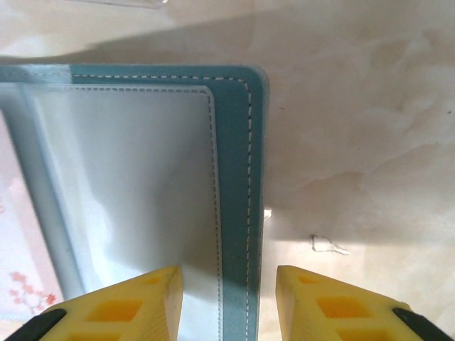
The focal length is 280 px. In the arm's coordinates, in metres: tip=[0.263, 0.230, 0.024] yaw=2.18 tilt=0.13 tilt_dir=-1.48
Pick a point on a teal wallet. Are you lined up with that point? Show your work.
Teal wallet: pixel (141, 156)
Spot straight below the gripper: (232, 259)
Error right in the picture ≈ -0.030 m
Error up in the picture ≈ 0.039 m
Picture right, in the arm's axes = (cos(yaw), sin(yaw)) = (cos(2.18), sin(2.18)) = (-0.572, 0.820)
Picture up, in the arm's axes = (-sin(yaw), cos(yaw)) = (-0.820, -0.572)
Move = error right × picture right + error up × picture up = -0.030 × (-0.572, 0.820) + 0.039 × (-0.820, -0.572) = (-0.015, -0.047) m
Goal = tip + move = (0.263, 0.230) + (-0.015, -0.047) = (0.248, 0.183) m
Length of the move = √((-0.015)² + (-0.047)²) = 0.049 m
Lined up (within 0.02 m)? 0.049 ≥ 0.02, so no
